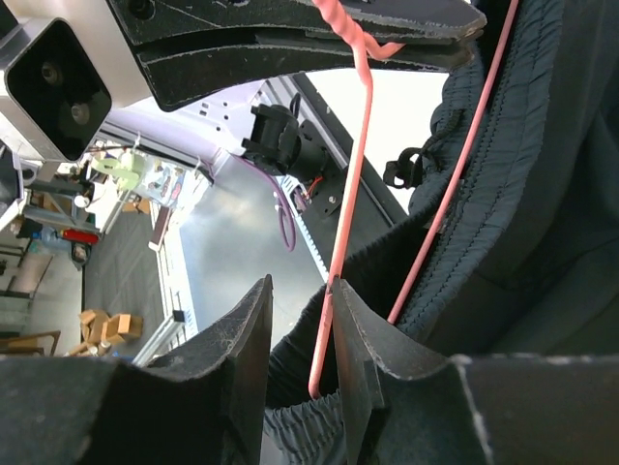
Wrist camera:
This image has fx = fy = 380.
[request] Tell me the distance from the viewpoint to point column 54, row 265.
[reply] From the lens, point column 54, row 265 is about 183 inches away.
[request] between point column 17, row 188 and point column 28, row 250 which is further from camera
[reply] Comparing how far point column 17, row 188 and point column 28, row 250 are from the camera, the farther is point column 28, row 250.
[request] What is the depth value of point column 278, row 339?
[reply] Relative to the camera, point column 278, row 339 sits at a depth of 24 inches.
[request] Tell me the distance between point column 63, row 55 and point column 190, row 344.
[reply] Straight-line distance, point column 63, row 55 to point column 190, row 344: 5 inches.
